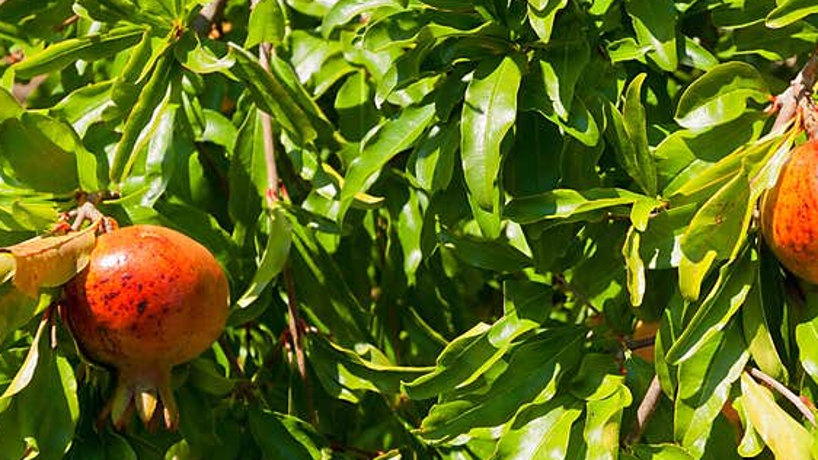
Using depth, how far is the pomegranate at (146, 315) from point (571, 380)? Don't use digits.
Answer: Twenty centimetres.
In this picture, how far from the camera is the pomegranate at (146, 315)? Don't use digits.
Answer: Ninety-three centimetres.
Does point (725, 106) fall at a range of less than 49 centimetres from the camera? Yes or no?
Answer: No.
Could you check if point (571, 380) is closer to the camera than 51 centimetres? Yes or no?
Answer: No.
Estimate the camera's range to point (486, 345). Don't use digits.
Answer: One hundred two centimetres.
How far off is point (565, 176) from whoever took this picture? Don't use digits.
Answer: One hundred three centimetres.
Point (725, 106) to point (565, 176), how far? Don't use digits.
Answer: Eleven centimetres.
